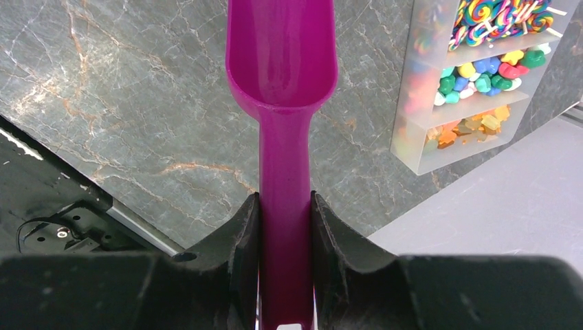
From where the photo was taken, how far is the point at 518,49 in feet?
1.112

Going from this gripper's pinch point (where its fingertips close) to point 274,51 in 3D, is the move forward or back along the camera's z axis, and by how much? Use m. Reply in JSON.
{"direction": "forward", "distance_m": 0.022}

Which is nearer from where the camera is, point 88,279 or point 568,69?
point 88,279

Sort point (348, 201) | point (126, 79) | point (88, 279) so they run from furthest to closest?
point (348, 201) > point (126, 79) > point (88, 279)

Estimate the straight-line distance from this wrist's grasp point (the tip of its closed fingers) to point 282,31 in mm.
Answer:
98

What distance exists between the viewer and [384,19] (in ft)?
0.998

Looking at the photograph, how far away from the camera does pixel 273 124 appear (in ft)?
0.448

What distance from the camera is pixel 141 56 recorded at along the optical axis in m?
0.242

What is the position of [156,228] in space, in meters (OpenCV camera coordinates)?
(-0.158, 0.074, 0.350)

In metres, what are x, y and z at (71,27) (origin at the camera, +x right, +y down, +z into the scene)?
(-0.159, -0.101, 0.214)

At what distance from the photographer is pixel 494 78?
373 mm

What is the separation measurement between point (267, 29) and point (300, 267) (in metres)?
0.132

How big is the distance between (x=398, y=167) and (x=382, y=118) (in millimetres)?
109

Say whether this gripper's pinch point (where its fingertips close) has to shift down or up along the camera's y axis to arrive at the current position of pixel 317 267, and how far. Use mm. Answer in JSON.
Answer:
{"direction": "down", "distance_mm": 19}

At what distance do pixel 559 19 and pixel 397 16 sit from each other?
0.624 feet

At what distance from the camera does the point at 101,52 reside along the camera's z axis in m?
0.230

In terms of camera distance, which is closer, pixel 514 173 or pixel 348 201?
pixel 348 201

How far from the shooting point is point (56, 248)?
305 mm

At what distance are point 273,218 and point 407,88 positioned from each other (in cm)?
29.7

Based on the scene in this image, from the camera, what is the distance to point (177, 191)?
1.086 feet

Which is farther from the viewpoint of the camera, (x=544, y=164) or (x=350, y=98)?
(x=544, y=164)

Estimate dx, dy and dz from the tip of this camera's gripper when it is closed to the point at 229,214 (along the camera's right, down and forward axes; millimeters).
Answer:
(-76, 45, 231)

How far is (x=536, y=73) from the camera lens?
0.366m

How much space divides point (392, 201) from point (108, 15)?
1.505 ft

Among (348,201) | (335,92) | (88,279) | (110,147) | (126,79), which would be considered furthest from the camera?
(348,201)

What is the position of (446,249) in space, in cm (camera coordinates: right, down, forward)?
(27.7, 14.7, 52.3)

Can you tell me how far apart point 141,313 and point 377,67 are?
348 millimetres
